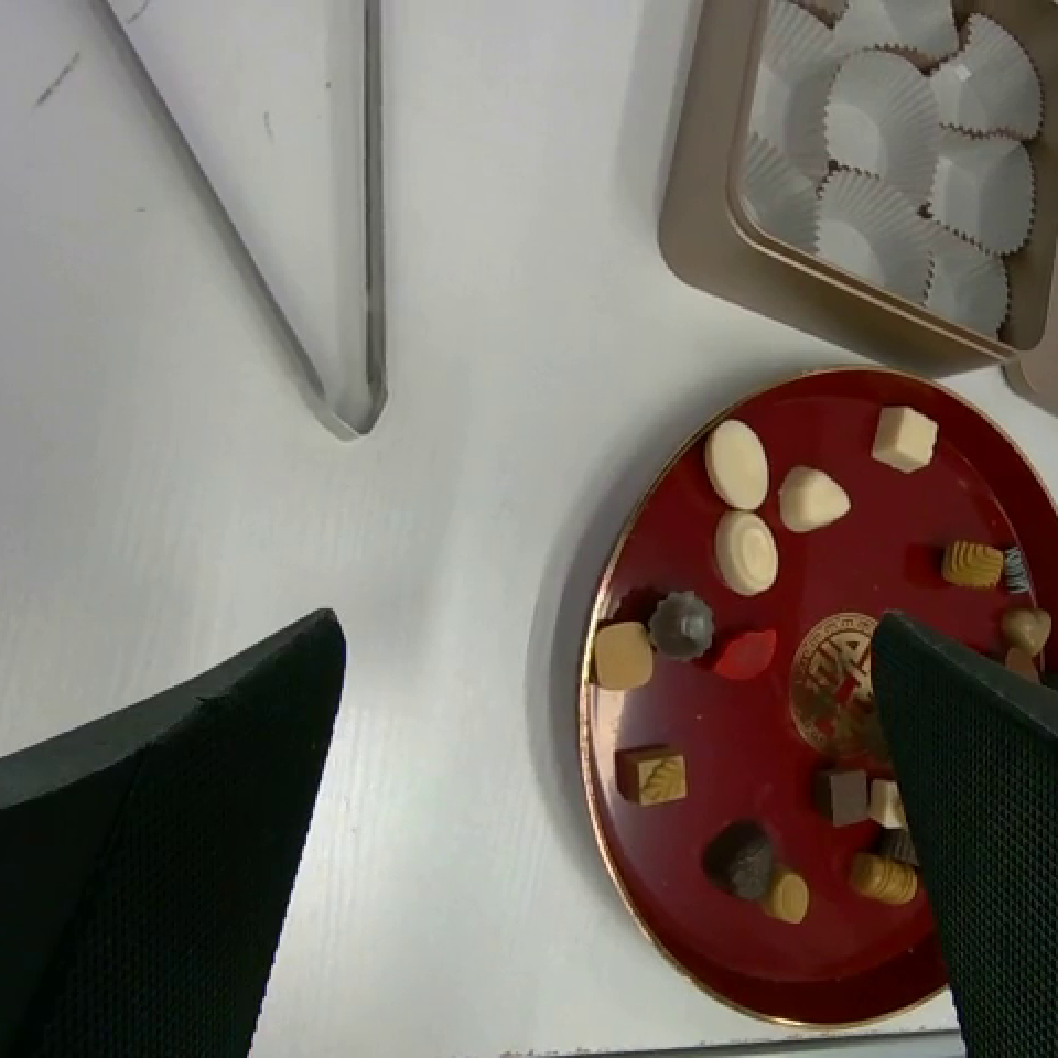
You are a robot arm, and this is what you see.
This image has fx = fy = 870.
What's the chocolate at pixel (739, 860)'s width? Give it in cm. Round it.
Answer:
3 cm
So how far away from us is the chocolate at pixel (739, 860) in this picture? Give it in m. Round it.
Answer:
0.37 m
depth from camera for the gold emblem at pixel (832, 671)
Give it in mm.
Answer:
411 mm
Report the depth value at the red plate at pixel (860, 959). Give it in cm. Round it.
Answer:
41 cm
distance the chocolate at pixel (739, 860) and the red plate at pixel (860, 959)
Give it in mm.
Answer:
102 mm
